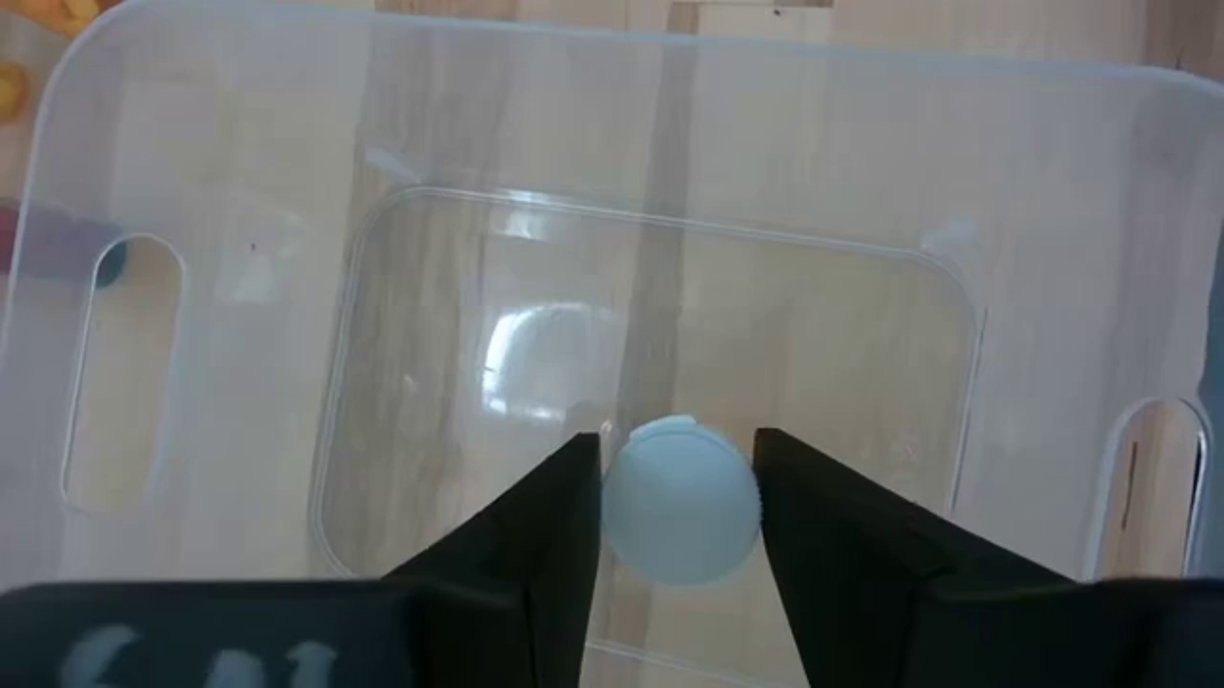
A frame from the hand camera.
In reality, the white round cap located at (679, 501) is 2.7 centimeters wide.
